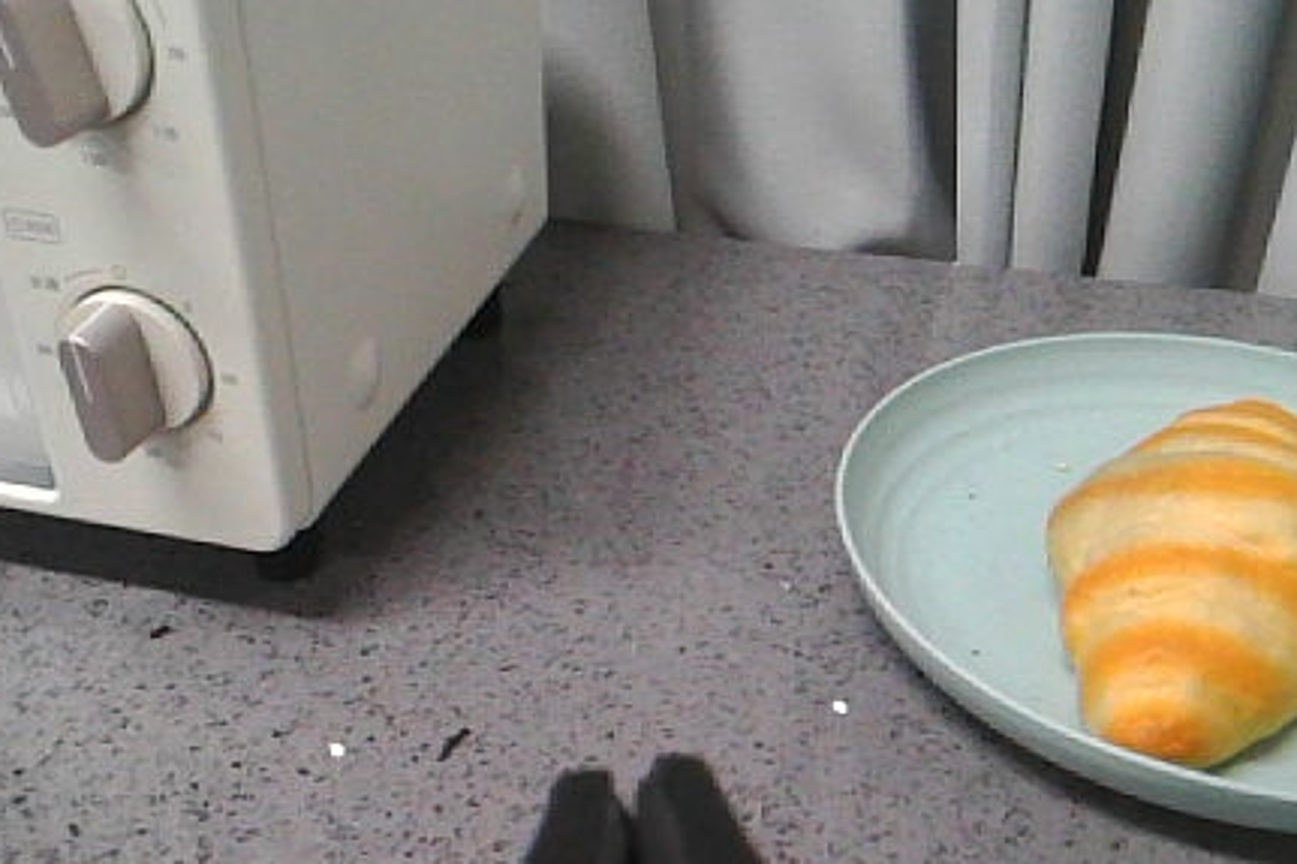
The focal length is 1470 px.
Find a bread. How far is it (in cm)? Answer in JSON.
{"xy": [1229, 588], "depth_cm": 33.1}
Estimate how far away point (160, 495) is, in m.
0.363
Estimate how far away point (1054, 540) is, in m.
0.373
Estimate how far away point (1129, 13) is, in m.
0.543
